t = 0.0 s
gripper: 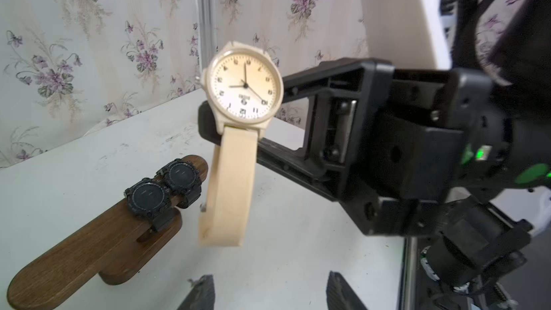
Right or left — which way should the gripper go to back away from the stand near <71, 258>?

right

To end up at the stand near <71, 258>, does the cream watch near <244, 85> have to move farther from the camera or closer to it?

farther

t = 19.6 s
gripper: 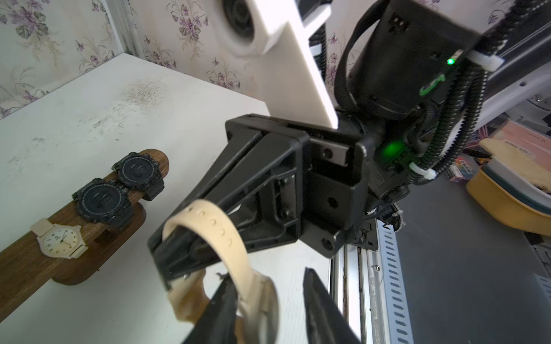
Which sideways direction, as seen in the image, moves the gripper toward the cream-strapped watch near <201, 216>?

left

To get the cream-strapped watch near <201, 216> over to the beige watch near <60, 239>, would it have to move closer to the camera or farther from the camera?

farther

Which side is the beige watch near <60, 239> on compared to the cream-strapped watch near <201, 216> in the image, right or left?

left

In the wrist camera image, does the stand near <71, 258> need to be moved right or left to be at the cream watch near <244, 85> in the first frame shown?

right

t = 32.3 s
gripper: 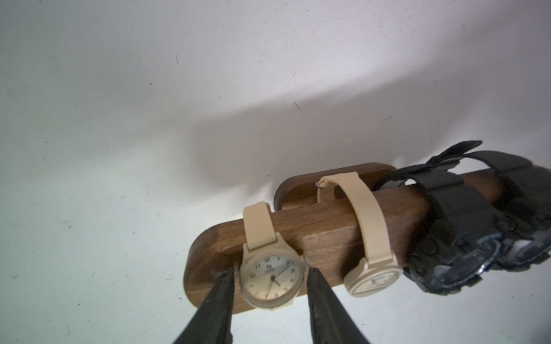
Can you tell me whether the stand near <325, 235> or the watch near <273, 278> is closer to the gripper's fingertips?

the watch

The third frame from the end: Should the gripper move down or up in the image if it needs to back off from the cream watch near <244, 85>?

down

